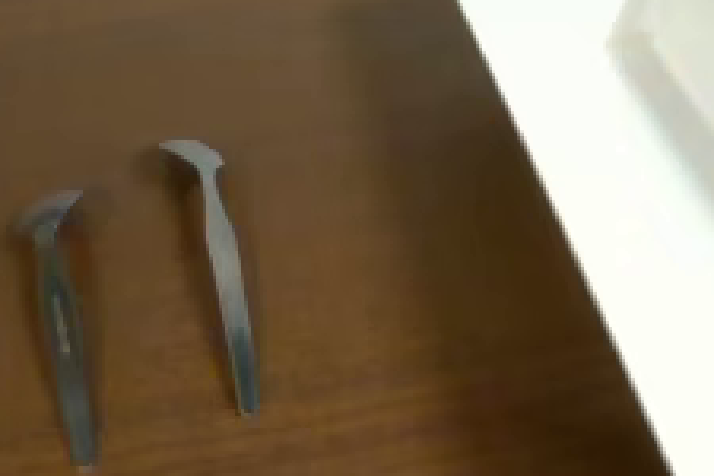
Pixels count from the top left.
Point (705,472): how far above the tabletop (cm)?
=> ~5.0 cm
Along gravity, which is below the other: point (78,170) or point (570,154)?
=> point (78,170)
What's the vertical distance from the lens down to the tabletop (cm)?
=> ~23.4 cm
